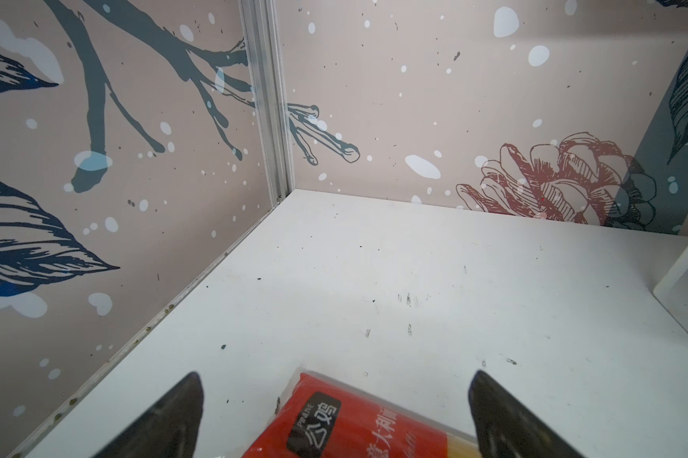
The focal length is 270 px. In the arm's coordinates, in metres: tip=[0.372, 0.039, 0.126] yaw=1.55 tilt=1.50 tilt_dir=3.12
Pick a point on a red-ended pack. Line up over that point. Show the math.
Red-ended pack: at (350, 434)
Where the gripper would land: below the image
Error right in the image: about 0.010 m
Error up in the image: about 0.023 m
Image right, in the arm's axes = (cos(yaw), sin(yaw)) = (cos(1.55), sin(1.55)) = (0.021, 1.000)
Image up, in the arm's axes = (-sin(yaw), cos(yaw)) = (-1.000, 0.021)
Move = error right * image right + error up * image up = 0.010 * (0.021, 1.000) + 0.023 * (-1.000, 0.021) = (-0.023, 0.010) m
New position = tip + move = (0.372, 0.039) + (-0.023, 0.010) = (0.349, 0.049) m
Distance to move = sqrt((-0.023)^2 + 0.010^2) = 0.025 m
Already lined up (within 0.02 m)? 0.025 >= 0.02, so no
